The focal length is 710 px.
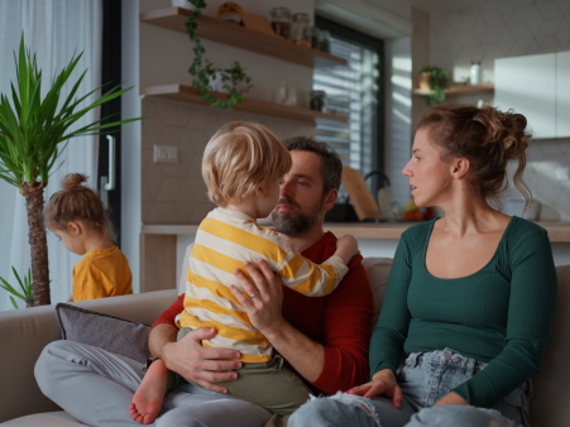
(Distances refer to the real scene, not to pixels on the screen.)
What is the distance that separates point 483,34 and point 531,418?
436 centimetres

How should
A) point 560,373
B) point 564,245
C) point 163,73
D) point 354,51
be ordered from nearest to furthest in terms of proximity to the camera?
1. point 560,373
2. point 564,245
3. point 163,73
4. point 354,51

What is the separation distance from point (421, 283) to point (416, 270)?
5 centimetres

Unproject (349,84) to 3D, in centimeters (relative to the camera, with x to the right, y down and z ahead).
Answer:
(48, -97, 533)

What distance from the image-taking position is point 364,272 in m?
1.85

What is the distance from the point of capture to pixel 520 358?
4.64ft

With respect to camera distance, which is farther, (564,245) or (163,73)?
(163,73)

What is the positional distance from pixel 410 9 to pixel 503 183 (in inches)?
162

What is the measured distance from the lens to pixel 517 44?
525 cm

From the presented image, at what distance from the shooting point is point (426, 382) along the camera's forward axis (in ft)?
4.99

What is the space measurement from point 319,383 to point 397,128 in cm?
430

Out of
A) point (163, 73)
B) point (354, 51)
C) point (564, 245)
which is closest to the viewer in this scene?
point (564, 245)

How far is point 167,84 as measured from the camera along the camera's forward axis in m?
3.59

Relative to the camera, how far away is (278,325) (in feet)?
5.14

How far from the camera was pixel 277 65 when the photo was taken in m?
4.22

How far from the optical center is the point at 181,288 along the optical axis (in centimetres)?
246

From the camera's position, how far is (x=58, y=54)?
10.5 ft

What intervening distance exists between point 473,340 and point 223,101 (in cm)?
233

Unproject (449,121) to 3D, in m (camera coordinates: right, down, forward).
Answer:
(0.38, -0.21, 1.64)

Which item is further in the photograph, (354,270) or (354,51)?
(354,51)

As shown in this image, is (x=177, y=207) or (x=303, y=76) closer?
(x=177, y=207)

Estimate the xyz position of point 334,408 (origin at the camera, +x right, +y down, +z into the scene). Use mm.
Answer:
(92, 365, 1326)

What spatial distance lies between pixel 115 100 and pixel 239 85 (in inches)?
28.1
